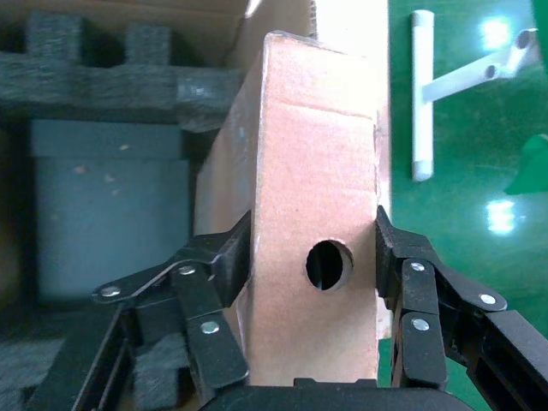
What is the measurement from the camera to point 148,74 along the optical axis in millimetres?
354

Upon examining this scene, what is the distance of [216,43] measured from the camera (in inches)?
16.37

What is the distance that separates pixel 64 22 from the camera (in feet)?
1.156

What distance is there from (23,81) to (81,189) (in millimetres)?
146

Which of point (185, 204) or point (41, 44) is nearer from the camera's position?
point (41, 44)

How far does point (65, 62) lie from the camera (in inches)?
13.55

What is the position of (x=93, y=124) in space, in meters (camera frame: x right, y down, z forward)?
(-0.206, -0.092, 0.439)

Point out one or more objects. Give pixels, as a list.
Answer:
- cardboard box [311,171]

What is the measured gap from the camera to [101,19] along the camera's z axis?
1.223 ft

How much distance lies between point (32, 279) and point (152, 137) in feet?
0.716

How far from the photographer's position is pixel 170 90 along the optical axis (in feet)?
1.178

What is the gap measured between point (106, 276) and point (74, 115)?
19.2cm

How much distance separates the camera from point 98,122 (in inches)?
17.06

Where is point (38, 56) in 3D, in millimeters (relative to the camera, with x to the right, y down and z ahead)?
(-208, -132, 341)

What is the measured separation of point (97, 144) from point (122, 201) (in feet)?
0.235

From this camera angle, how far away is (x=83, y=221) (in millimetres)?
454
